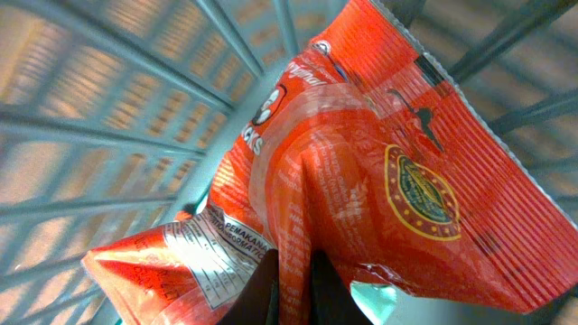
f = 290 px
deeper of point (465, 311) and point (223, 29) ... Point (465, 311).
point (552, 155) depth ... 143 mm.
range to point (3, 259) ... 109 mm.
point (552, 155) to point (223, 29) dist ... 169 mm.
